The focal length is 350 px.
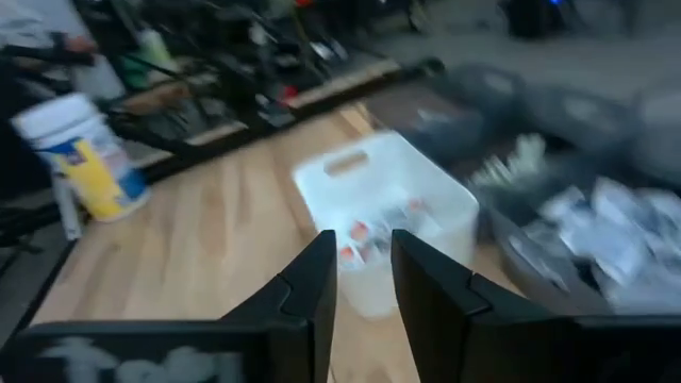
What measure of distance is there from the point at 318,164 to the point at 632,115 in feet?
1.076

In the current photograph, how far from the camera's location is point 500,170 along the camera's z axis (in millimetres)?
406

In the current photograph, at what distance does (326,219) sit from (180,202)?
318 mm

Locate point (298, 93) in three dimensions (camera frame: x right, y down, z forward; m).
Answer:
(-0.102, -0.247, 0.875)

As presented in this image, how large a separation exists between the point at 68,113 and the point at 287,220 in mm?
392

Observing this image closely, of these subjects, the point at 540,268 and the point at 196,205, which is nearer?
the point at 540,268

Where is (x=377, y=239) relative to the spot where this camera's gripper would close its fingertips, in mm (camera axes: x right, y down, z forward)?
(32, 36, 278)

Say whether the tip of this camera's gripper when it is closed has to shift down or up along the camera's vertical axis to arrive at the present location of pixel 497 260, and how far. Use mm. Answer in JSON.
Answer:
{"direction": "down", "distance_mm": 48}

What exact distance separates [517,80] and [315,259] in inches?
19.05

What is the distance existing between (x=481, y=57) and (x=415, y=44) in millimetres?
1214

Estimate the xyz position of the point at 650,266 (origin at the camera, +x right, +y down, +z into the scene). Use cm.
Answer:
(22.4, 5.4, 24.6)

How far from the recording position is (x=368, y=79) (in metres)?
0.820

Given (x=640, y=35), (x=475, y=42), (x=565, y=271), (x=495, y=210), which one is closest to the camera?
(x=565, y=271)

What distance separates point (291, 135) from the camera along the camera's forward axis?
72.3cm

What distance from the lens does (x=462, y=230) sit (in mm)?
276

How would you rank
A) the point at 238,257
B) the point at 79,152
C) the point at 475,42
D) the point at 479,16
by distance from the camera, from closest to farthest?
the point at 238,257 < the point at 79,152 < the point at 475,42 < the point at 479,16

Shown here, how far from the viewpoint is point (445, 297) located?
6.7cm

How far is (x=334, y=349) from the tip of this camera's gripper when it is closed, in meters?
0.230

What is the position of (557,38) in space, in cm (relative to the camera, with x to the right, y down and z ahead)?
(202.2, -140.7, 317.5)

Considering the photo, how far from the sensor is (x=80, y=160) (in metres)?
0.560

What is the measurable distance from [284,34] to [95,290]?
0.470 meters

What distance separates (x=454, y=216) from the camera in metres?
0.336

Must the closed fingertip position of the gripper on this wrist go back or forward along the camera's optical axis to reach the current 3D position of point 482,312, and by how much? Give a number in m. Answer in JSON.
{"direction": "back", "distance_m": 0.050}

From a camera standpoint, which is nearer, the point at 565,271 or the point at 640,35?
the point at 565,271

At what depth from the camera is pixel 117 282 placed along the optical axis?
0.472 m

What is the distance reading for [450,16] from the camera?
4.963 meters

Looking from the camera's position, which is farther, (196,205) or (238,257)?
(196,205)
